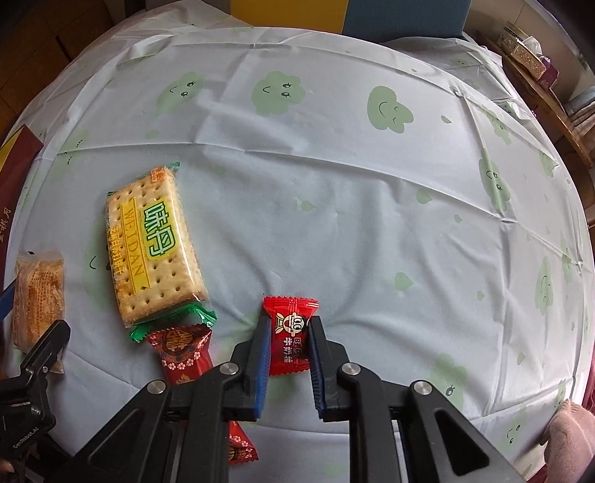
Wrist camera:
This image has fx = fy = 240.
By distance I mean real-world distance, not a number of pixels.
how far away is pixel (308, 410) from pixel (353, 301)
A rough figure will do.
3 in
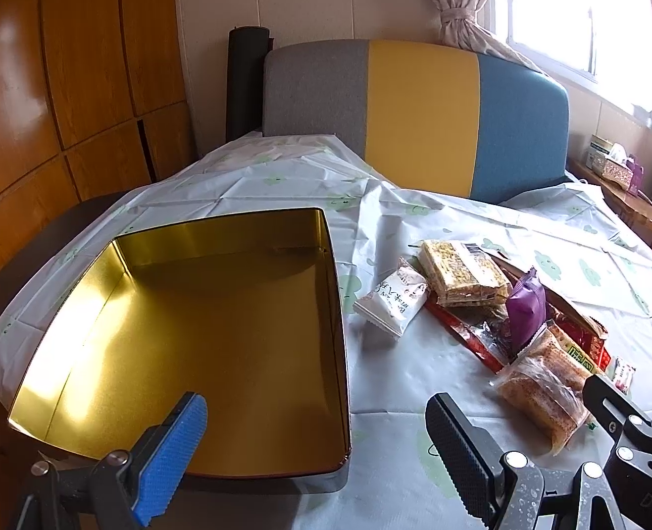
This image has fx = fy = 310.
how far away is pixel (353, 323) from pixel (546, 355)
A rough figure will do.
7 in
